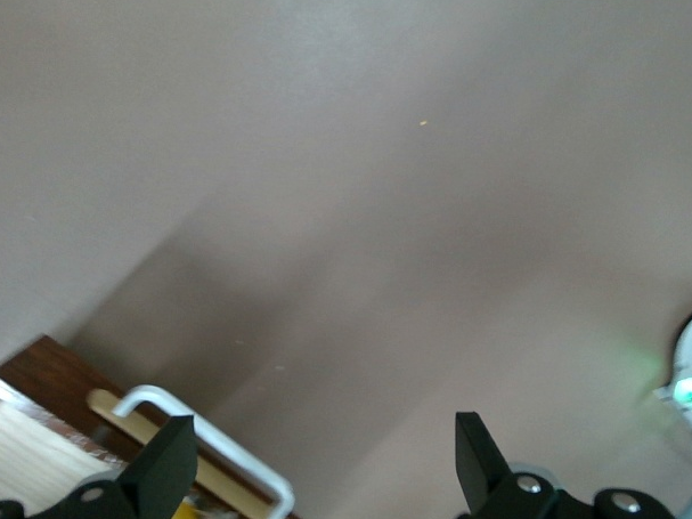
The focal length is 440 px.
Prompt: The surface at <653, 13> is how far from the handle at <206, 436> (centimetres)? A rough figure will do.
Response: 64 centimeters

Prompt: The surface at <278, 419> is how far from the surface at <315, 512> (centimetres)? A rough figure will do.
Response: 15 centimeters

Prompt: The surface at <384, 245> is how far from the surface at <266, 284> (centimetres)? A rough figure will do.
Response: 14 centimeters

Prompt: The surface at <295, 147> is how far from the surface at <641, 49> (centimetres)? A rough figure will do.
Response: 41 centimeters

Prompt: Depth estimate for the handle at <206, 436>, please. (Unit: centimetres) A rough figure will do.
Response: 35 centimeters

